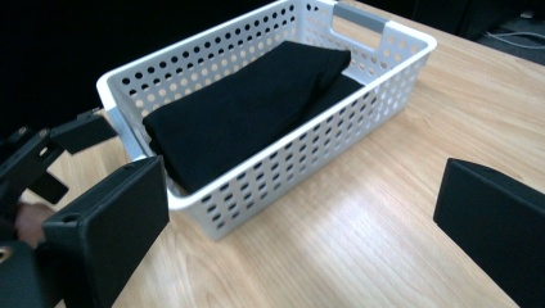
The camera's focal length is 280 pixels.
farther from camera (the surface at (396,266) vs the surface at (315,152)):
the surface at (315,152)
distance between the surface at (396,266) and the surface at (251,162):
143 millimetres
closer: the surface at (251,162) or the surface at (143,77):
the surface at (251,162)
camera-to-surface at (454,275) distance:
212 millimetres
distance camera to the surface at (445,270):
215 millimetres
